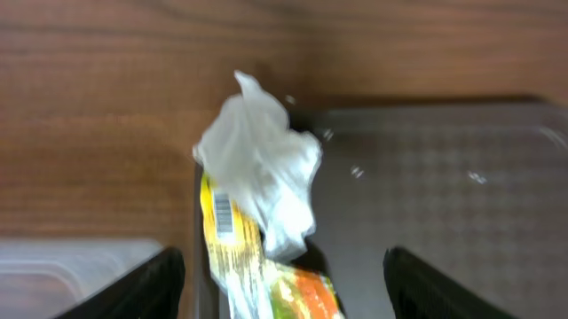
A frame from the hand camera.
Find the distance between point (11, 186) and the camera. Report lengths in m. Answer: ~0.227 meters.
In this picture, how far from the camera is point (45, 204) in m? Answer: ~0.225 meters.
0.12 meters — is point (324, 79) closer than that to the camera? Answer: No.
Give the depth of point (60, 71) relative to the camera. Report lengths in m. Answer: ~0.239 meters.
Need depth of point (366, 125) from the camera. Report lengths in m. Answer: ~0.227 meters.
How far away from the viewer does point (59, 217) sit in m? Answer: ~0.223 meters.
Less than 0.4 meters from the camera: is that where point (429, 101) is? Answer: Yes.
